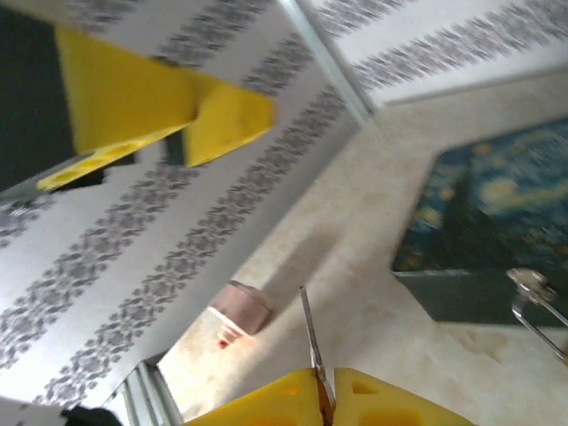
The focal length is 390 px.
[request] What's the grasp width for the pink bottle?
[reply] 7.9cm or so.
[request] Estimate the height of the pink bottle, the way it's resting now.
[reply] It's 5.9cm tall.
